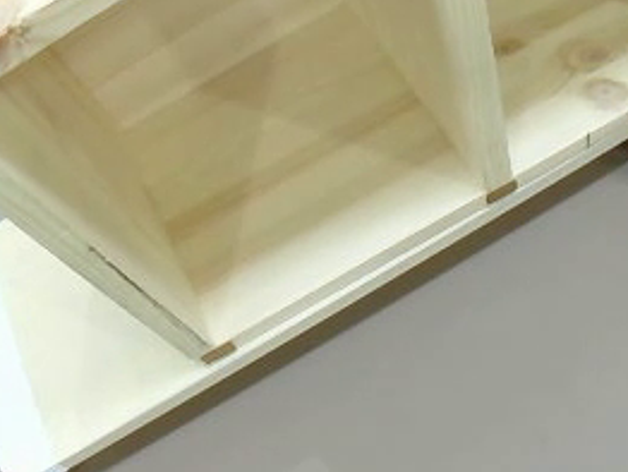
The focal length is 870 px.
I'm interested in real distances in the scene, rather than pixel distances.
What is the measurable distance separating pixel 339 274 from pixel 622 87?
206mm

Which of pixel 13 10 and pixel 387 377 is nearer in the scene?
pixel 13 10

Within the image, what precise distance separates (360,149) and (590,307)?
0.568 ft

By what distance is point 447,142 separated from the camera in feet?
1.710

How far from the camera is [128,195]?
0.491m

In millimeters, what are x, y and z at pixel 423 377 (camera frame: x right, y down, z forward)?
(68, 87, 531)

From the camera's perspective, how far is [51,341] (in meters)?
0.554

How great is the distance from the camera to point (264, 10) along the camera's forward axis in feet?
1.845

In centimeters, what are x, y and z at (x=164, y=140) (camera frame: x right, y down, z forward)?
(-10.0, -6.5, 57.5)

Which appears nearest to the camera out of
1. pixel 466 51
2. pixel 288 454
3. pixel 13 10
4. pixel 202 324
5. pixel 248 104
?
pixel 13 10

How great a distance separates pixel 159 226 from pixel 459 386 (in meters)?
0.209

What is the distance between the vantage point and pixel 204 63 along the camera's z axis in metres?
0.571

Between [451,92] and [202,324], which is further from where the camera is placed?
[202,324]

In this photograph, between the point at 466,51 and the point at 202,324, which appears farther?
the point at 202,324

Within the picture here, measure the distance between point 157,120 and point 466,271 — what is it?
0.230m

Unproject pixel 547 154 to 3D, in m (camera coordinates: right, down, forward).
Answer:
(0.137, -0.049, 0.496)

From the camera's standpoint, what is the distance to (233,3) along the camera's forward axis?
54.3cm

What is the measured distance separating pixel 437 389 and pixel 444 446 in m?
0.037

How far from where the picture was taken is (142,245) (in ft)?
1.517

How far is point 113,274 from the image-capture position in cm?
39.3

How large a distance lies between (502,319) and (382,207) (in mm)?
105

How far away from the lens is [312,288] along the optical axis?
501 mm

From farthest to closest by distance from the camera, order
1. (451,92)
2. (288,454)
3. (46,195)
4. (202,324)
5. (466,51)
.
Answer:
(288,454)
(202,324)
(451,92)
(466,51)
(46,195)
